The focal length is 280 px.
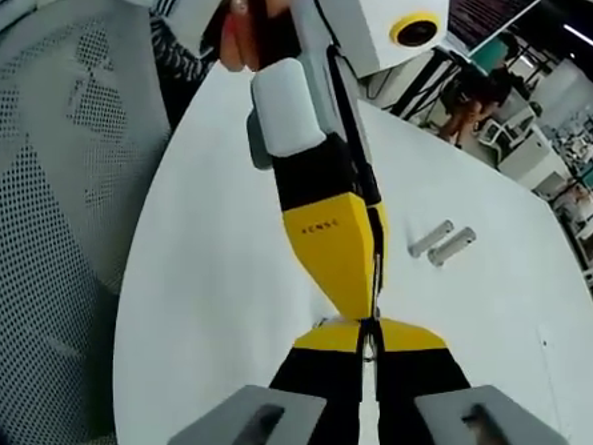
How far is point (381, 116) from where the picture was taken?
1.609ft

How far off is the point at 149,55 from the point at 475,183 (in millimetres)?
616

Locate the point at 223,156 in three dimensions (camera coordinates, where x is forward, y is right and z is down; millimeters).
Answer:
(288, -80, -68)

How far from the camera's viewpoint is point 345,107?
13.1 cm

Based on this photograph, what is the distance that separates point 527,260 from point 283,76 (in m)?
0.612

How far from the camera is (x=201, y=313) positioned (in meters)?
0.199

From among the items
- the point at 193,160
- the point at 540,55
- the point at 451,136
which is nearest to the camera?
the point at 193,160

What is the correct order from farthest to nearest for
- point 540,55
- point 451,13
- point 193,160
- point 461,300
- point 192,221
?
point 540,55, point 451,13, point 461,300, point 193,160, point 192,221

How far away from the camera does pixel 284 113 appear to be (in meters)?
0.094

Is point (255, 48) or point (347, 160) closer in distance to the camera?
point (347, 160)

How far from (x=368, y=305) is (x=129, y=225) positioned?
0.742 ft

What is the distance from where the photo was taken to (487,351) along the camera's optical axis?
27.3 centimetres

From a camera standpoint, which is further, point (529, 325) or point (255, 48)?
point (529, 325)

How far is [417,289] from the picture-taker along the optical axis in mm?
291

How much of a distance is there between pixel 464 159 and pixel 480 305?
1.287 feet

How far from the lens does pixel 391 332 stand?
9.5cm

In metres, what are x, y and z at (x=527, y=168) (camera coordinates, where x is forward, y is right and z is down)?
(2.411, 2.630, -0.580)

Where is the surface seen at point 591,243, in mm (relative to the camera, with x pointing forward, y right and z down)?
(2751, 4801, 537)

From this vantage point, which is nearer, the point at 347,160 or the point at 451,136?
the point at 347,160

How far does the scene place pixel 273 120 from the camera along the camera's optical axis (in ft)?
0.315

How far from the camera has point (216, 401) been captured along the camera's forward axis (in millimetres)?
166

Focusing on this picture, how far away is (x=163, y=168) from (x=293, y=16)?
0.678 ft

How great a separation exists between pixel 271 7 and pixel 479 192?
561 millimetres
